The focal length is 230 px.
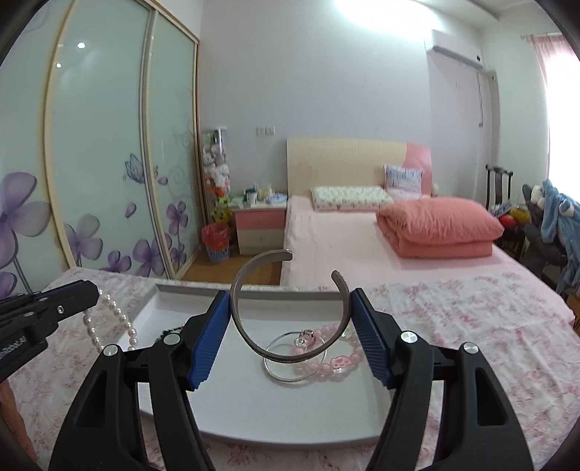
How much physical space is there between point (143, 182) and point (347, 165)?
5.600 feet

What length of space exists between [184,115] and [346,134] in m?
1.51

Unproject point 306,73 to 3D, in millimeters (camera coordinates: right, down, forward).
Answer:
(152, -1539, 1746)

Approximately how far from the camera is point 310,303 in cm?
30.7

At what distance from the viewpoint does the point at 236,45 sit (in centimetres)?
162.4

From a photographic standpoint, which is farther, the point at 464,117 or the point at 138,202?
the point at 464,117

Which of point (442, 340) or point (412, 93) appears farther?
point (412, 93)

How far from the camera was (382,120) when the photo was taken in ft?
6.17

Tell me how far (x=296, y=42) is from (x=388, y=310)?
2390 millimetres

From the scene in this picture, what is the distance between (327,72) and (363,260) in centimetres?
180.9

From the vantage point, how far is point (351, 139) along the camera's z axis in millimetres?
1915

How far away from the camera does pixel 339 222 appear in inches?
58.89

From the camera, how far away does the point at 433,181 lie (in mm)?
2064

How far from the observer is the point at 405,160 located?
1.94 meters

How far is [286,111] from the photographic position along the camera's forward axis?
6.224 ft

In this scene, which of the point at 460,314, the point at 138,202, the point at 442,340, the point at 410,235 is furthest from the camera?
the point at 138,202

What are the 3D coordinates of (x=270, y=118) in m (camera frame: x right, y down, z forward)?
(-0.183, -1.103, 1.923)

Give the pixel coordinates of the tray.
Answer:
[173,301]
